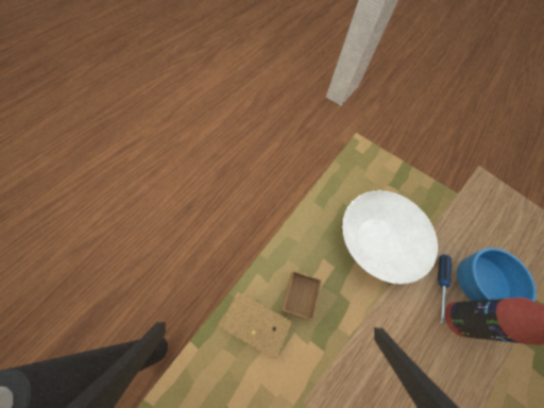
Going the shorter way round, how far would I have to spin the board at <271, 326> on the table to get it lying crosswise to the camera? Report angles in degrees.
27
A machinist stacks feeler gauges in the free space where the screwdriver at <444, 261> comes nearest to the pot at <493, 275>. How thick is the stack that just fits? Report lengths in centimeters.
1.8
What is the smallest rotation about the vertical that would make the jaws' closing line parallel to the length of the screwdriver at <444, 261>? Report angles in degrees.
72
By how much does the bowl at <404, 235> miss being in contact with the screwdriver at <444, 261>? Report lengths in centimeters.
4.3
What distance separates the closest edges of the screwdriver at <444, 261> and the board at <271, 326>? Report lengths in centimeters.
26.8
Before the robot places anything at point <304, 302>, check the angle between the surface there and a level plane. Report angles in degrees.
0
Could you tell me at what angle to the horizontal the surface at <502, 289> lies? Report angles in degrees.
0
